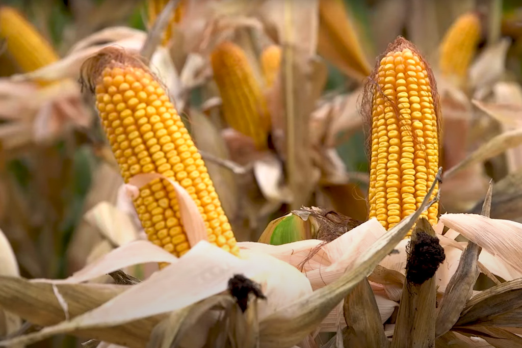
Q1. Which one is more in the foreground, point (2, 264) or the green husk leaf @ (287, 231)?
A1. The green husk leaf @ (287, 231) sits closer.

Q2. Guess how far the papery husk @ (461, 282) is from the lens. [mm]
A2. Roughly 653 mm from the viewpoint.

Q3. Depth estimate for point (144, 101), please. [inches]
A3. It's about 27.1 in away.

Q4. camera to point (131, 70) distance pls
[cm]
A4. Depth: 69.3 cm.

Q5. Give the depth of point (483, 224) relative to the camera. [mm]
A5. About 670 mm from the camera.

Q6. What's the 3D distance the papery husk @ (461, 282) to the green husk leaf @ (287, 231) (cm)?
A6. approx 14.4 cm

